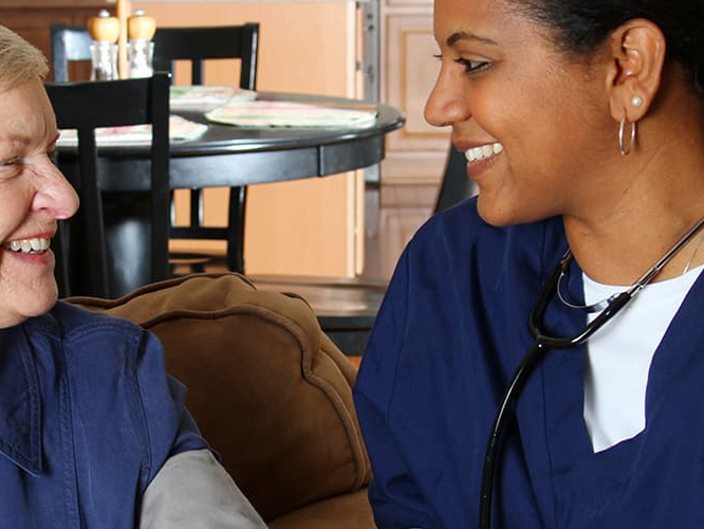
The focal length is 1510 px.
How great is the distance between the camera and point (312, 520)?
1.61 m

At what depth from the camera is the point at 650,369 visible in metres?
1.23

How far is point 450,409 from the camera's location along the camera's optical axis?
1342 mm

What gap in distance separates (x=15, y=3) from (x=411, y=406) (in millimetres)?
6154

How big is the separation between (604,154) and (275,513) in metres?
0.60

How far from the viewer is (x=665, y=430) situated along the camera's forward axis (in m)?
1.20

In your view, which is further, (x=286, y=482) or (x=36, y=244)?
(x=286, y=482)

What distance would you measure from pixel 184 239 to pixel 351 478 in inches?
87.1

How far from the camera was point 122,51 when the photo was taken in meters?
3.47

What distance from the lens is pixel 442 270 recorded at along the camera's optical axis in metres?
1.39

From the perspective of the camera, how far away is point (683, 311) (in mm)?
1229

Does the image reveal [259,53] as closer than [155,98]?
No

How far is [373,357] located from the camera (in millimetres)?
1416

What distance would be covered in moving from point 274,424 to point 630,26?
24.4 inches

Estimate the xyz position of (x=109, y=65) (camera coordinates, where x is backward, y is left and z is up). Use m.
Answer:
(-3.44, 0.56, 0.46)

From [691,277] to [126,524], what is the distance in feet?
1.71

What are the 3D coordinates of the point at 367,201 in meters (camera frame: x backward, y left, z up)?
(-6.85, -0.07, 0.28)

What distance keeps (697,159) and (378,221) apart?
16.8 ft

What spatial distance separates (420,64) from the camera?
7.04 metres

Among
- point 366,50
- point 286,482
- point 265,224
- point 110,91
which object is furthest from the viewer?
point 366,50

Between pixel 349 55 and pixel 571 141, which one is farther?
pixel 349 55

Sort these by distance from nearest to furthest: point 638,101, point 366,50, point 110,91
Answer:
1. point 638,101
2. point 110,91
3. point 366,50

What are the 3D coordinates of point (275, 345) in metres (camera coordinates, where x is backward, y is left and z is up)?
(-1.64, 0.08, -0.09)
